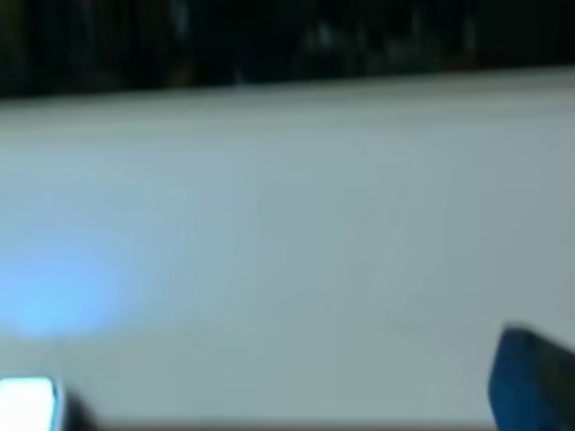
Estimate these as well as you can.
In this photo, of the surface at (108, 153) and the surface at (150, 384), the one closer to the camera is the surface at (108, 153).
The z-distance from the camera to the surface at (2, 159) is 62 cm.
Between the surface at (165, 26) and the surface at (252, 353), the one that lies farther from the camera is the surface at (252, 353).
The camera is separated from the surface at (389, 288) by 70 cm.
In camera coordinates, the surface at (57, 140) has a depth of 62 cm.
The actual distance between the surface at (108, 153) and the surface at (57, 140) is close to 5 cm.
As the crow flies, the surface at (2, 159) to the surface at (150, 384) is 31 cm.
